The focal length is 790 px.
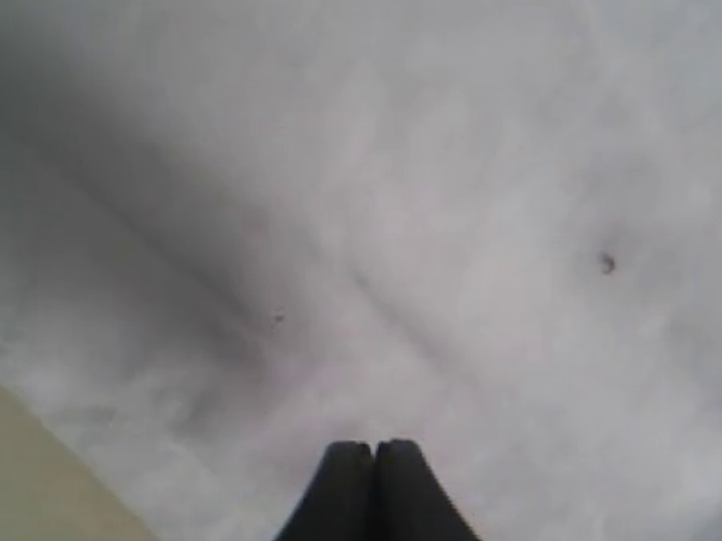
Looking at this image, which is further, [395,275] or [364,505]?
[395,275]

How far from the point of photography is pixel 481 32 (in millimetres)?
132

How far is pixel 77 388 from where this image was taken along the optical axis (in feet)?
0.51

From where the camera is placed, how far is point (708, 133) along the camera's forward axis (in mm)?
137

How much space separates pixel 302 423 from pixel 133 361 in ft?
0.12

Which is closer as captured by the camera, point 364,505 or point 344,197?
point 364,505

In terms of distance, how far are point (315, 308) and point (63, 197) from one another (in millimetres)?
52

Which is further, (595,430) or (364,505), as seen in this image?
(595,430)

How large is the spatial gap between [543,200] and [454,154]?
0.060 feet

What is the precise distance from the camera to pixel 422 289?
0.476ft

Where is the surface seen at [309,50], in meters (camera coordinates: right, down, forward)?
(-0.009, -0.038, 0.136)

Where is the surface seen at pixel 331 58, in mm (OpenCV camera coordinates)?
(-5, -36, 136)

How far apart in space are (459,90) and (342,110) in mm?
20

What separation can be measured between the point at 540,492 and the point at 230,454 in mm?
62

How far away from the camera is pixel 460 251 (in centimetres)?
14.3

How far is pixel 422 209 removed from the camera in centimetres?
14.0

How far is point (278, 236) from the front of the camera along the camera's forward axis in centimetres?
14.4

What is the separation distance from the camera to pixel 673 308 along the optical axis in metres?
0.15

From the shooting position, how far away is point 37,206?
0.490 feet

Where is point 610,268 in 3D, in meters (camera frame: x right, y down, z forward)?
(0.046, 0.000, 0.145)

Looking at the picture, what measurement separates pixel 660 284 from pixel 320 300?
0.206ft
